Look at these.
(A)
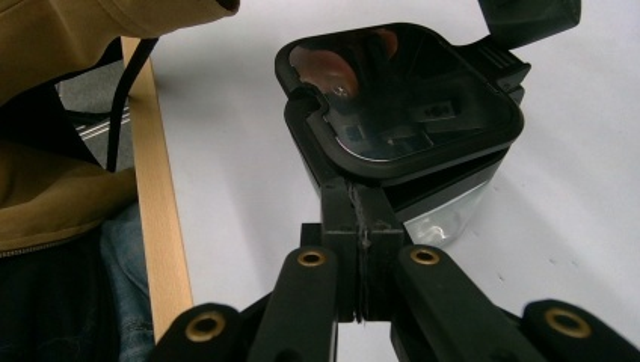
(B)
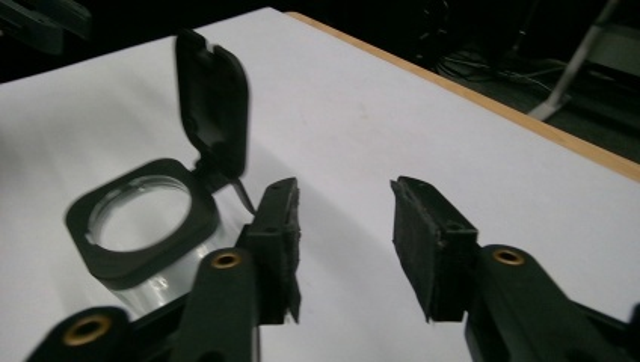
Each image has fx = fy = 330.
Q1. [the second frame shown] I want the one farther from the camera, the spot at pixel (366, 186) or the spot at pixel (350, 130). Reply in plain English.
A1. The spot at pixel (350, 130) is the farther one.

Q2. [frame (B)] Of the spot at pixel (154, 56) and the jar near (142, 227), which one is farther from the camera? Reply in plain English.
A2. The spot at pixel (154, 56) is more distant.

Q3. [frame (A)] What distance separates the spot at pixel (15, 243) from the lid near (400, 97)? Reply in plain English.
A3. Estimated: 0.31 m.

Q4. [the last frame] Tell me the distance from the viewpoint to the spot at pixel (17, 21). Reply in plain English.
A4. Its depth is about 0.23 m.

